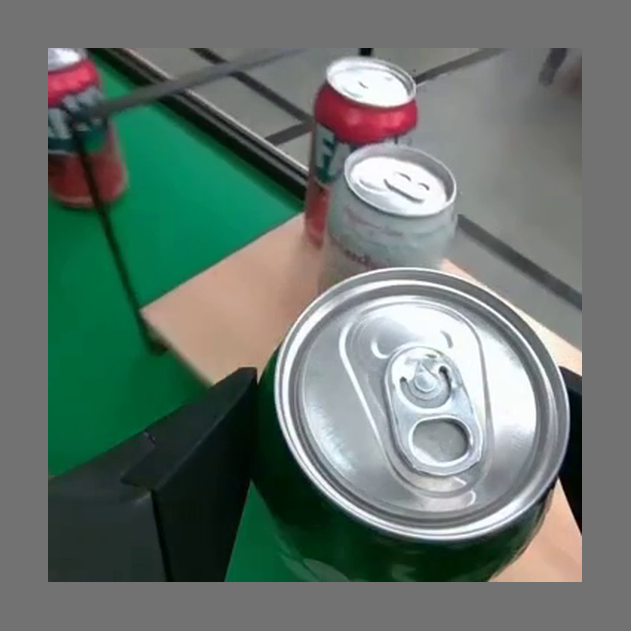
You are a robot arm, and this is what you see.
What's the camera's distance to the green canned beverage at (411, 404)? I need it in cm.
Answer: 8.4 cm
